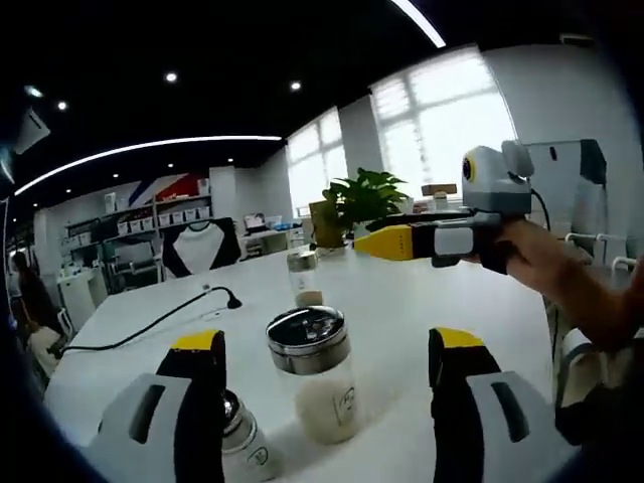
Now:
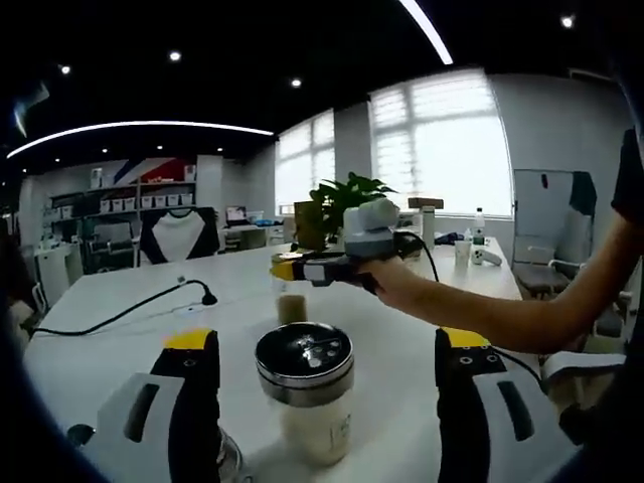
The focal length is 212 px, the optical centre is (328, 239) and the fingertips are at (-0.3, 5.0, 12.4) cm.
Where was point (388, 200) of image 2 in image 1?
[399, 191]
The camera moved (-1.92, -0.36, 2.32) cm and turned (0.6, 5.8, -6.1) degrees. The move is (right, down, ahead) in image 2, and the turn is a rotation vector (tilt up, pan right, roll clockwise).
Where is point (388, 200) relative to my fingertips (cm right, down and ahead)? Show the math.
In image 1: (399, 191)
Lens distortion: small
Corrected for the turn = (399, 191) rotated by (-0.6, -5.8, 6.1) degrees = (380, 201)
Shift in x = 380 − 388 = -8 px, too small to triangulate
Estimated depth ≈ 25.5 cm
Right of the camera ≈ 7.5 cm
Down from the camera ≈ -4.9 cm
Offset = (right, down, depth) − fingertips = (7.5, -4.9, 25.5) − (-0.3, 5.0, 12.4) = (7.8, -9.9, 13.1) cm
Would closing now pinch that exact spot? no
